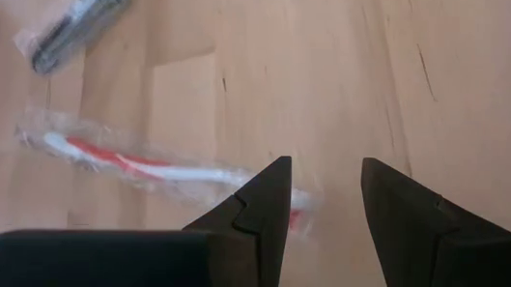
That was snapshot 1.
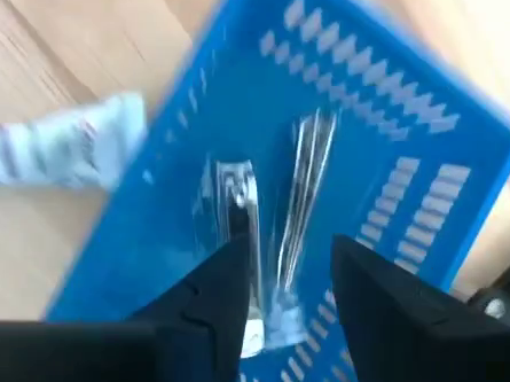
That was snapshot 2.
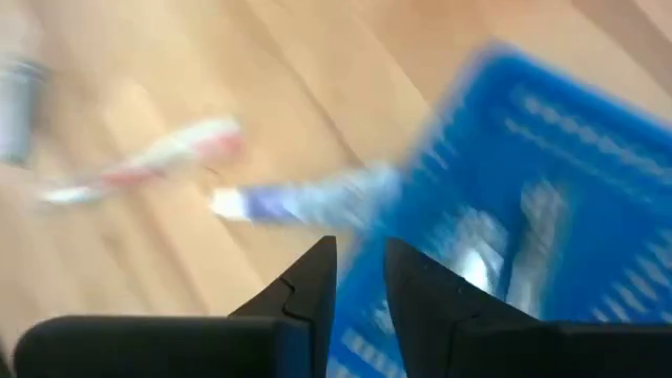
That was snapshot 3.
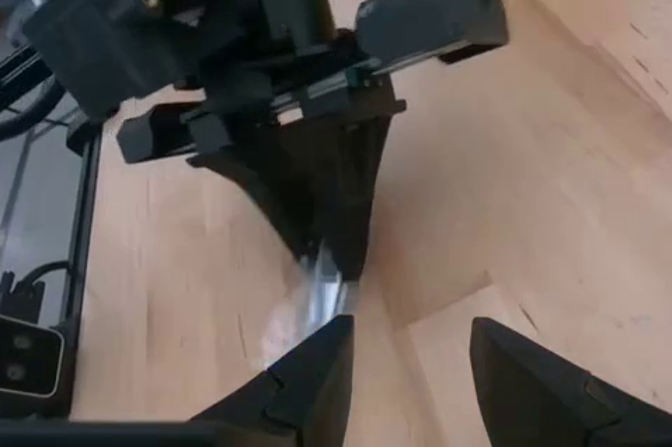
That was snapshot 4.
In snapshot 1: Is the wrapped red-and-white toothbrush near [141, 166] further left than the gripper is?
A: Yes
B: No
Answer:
A
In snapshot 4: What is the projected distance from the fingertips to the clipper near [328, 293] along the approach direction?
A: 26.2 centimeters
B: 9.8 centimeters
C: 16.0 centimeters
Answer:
B
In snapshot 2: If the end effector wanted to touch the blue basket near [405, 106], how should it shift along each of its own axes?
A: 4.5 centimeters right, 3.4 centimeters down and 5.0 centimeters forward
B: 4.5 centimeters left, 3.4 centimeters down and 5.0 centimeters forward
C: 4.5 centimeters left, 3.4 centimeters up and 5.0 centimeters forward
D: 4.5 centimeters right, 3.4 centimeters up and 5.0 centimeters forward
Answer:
D
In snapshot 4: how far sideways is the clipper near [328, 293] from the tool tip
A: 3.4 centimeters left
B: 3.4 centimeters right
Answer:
A
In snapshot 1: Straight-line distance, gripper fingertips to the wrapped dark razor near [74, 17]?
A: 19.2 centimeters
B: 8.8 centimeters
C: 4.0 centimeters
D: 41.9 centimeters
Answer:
A
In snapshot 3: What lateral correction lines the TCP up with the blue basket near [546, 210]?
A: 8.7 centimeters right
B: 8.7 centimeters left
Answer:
A
